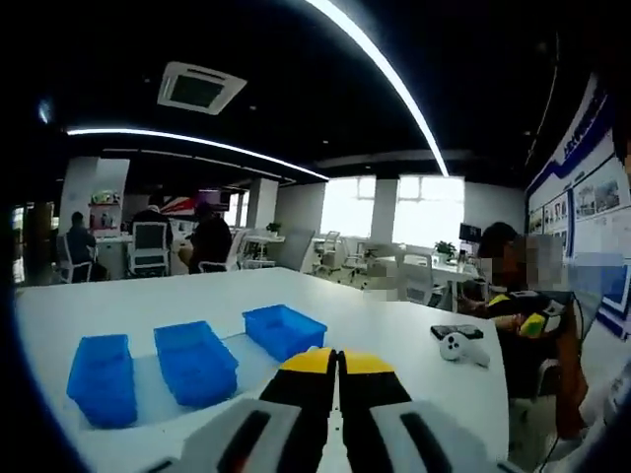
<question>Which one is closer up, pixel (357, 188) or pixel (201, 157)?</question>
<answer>pixel (201, 157)</answer>
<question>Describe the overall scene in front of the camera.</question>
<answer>The view shows an open office with a dark ceiling, long strip lights and bright windows at the back. A large white table in the foreground holds three blue bins and a white handheld device, with the gripper at the bottom edge. Several people are seated around the room, and there are desks, chairs and plants in the background.</answer>
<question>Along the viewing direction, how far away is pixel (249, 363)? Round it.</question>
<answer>0.3 metres</answer>
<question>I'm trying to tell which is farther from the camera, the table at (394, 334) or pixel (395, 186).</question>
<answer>pixel (395, 186)</answer>
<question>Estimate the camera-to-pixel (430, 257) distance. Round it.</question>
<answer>1.7 metres</answer>
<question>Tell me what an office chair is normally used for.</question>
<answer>It is used for sitting on while working at a desk.</answer>
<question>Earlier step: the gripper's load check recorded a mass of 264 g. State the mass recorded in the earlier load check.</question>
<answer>264 g</answer>
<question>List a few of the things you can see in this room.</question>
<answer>Plastic bins, tables, chairs, people, plants, ceiling lights</answer>
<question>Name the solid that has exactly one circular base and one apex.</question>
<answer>A cone</answer>
